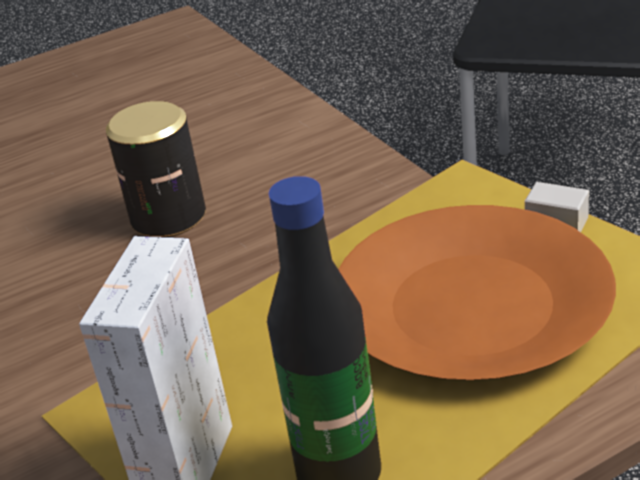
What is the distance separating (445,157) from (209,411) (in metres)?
2.079

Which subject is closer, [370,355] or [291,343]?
[291,343]

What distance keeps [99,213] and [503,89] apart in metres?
1.736

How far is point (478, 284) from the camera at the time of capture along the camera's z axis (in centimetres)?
88.9

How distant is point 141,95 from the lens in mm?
1267

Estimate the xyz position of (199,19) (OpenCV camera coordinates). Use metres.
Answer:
(-0.161, -0.294, 1.432)

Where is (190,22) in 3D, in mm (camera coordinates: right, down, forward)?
(-172, -289, 1428)

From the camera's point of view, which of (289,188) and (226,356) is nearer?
(289,188)

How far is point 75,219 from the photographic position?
1060 millimetres

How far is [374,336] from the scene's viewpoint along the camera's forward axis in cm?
83.4

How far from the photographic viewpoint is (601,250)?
34.41 inches

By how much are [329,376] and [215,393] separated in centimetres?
12.8

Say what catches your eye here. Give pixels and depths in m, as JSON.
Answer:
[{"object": "box", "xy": [158, 363], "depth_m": 0.656}, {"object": "can", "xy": [156, 168], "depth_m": 0.967}]

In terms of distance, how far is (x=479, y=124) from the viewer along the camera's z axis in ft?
9.435

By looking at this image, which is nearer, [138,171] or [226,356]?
[226,356]

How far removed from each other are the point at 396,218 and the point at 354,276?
0.379 feet

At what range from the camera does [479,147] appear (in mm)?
2779

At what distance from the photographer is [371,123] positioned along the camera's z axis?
295.1 cm
